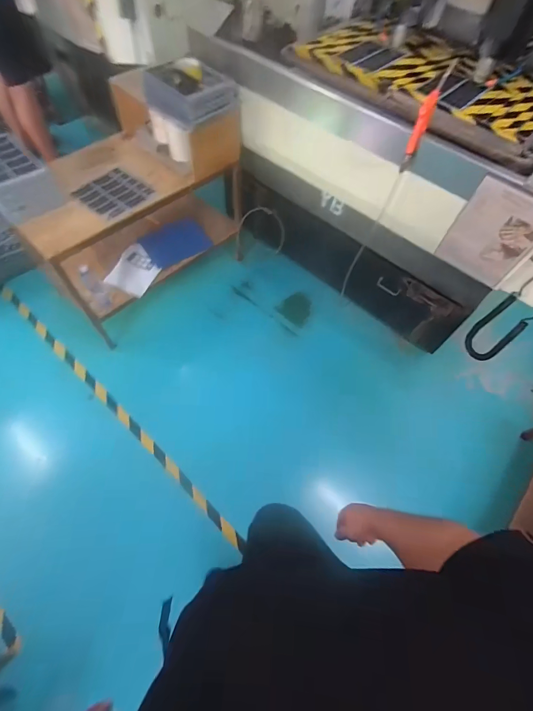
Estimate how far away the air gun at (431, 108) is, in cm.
89.7
